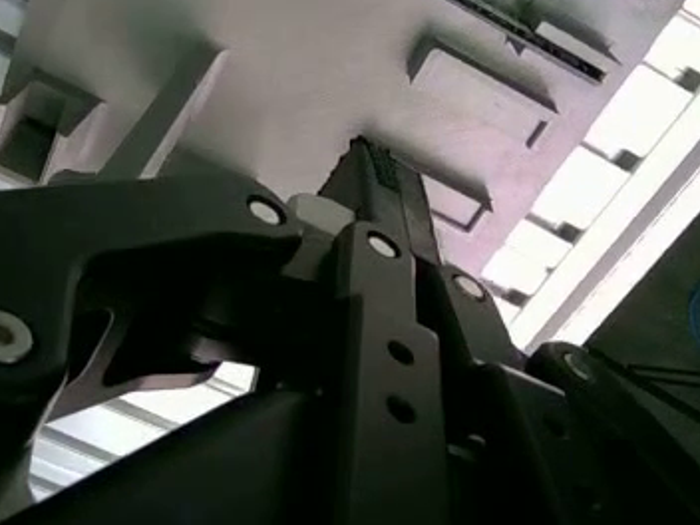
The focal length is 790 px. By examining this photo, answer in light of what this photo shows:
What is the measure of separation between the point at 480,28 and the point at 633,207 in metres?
0.11

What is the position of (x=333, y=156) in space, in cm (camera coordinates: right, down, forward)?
(-0.7, -4.4, 32.4)

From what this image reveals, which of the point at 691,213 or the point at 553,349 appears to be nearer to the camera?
the point at 553,349

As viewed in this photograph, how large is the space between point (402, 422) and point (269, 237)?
3.9cm

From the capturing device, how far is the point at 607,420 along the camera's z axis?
0.376ft

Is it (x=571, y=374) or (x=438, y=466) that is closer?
(x=438, y=466)

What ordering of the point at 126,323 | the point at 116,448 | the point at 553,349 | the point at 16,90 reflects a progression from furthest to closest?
the point at 116,448 > the point at 16,90 > the point at 553,349 > the point at 126,323

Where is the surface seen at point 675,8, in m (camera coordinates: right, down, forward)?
(0.119, -0.093, 0.290)

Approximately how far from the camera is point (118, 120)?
31.9 centimetres

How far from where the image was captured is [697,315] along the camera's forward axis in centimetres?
131.4

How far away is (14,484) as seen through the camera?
7.6 cm

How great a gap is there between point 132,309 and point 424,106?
0.23 m

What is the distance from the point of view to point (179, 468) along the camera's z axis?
7.5cm

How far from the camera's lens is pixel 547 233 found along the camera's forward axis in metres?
0.35

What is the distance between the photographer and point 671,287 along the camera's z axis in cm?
129.1

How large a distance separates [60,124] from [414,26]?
142 millimetres

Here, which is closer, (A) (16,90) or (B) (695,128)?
(A) (16,90)

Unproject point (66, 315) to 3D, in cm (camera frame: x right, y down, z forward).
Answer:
(-3.0, 0.5, 8.1)

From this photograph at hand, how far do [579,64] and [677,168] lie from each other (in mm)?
79

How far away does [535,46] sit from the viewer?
276 mm

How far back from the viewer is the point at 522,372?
0.12 m

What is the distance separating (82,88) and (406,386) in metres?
0.26

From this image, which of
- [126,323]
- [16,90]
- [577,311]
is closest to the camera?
[126,323]
